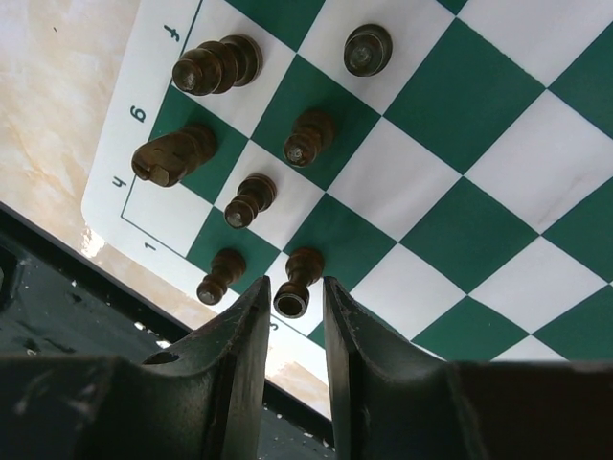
1. How far back from the lens is the spot at (x=149, y=63) in cm? Answer in JSON.
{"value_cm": 14.3}
2. Camera-to-spot at (x=169, y=94) range in cm? Answer in JSON.
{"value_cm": 14.8}
3. whether the spot at (x=358, y=370) is farther from the viewer than the spot at (x=493, y=299)
Answer in JSON.
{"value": false}
4. Of the spot at (x=233, y=73) and the spot at (x=184, y=124), which one is farther from the camera? Answer in JSON.
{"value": "spot at (x=184, y=124)"}
5. In three-dimensional space, how far apart are the spot at (x=358, y=370) and the spot at (x=233, y=73) in cm? Answer in JSON.
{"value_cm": 9.3}
6. How much distance lies between the spot at (x=169, y=94) and the spot at (x=498, y=221), point to point in cm? Answer in JSON.
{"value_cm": 13.7}
7. Please verify whether the lens is less than 20 centimeters from the spot at (x=498, y=221). Answer in JSON.
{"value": true}
8. Could you tell me how far apart the spot at (x=184, y=124) and the spot at (x=149, y=63) really are in cm? Answer in JSON.
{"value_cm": 2.5}
